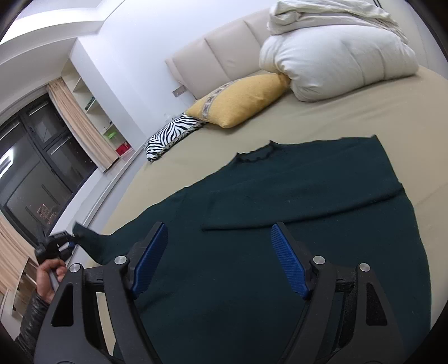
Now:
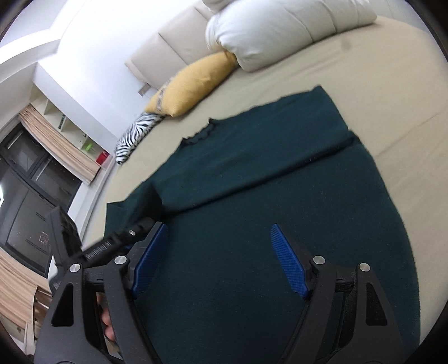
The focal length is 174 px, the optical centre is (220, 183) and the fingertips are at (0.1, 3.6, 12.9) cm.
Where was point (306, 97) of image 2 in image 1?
[364, 144]
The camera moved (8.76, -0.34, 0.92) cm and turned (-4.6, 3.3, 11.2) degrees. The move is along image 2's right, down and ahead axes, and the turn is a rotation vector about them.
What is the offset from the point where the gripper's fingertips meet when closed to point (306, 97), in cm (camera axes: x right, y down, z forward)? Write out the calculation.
Match in image 1: (364, 144)
Lens distortion: too large to triangulate
Estimated depth ≈ 21.4 cm
Right of the camera ≈ 12.8 cm
Down from the camera ≈ -12.8 cm
Offset = (right, down, depth) − fingertips = (12.8, -12.8, 21.4) − (0.1, 3.6, 12.9) = (12.7, -16.4, 8.5) cm
Between the fingers? no
